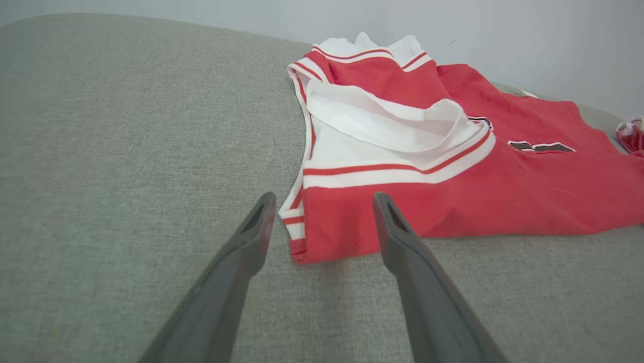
Which of the spot at (261, 167) and the spot at (173, 199) is the camera farther from? Tell me briefly. Looks like the spot at (261, 167).
Work out how far the spot at (103, 331) is from the camera's viewpoint. (in centimetres) Tell me briefly. 9.4 cm, roughly.
In terms of depth, which comes first from the camera: the spot at (287, 135) or the spot at (465, 226)? Tell me briefly. It looks like the spot at (465, 226) is nearer.
